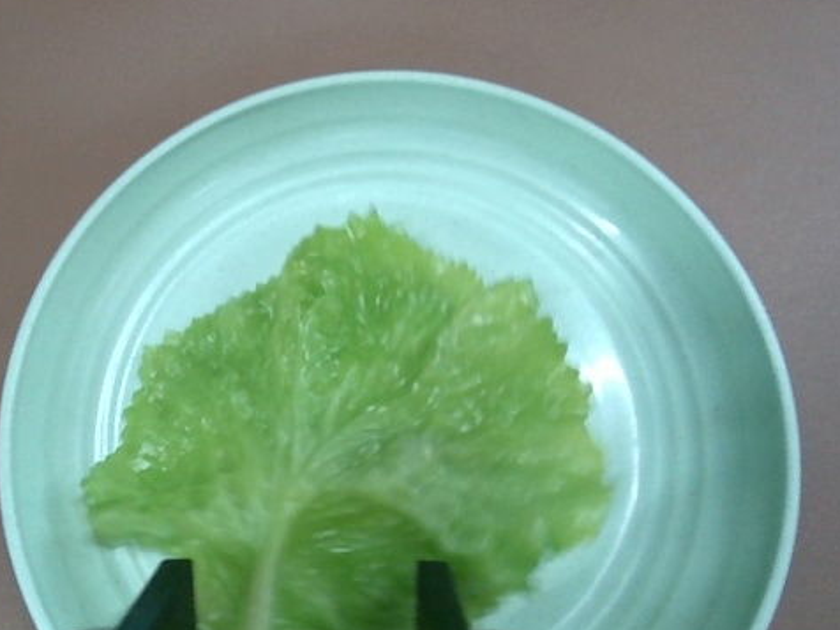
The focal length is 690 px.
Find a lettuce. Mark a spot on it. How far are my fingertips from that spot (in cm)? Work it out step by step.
Where the fingertips would meet: pixel (303, 621), depth ≈ 16.4 cm
Lettuce: pixel (373, 415), depth ≈ 17.0 cm
Forward = object depth - fingertip depth = 17.0 - 16.4 = 0.6 cm
Right of the fingertips ≈ 1.7 cm
Down from the fingertips ≈ -4.9 cm
Total distance = √(forward² + right² + down²) = √(0.6² + 1.7² + (-4.9)²) = 5.2 cm
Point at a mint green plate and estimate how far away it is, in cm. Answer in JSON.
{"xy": [510, 186], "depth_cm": 20.6}
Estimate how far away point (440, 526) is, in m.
0.159
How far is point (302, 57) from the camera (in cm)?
23.8
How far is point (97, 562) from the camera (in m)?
0.170
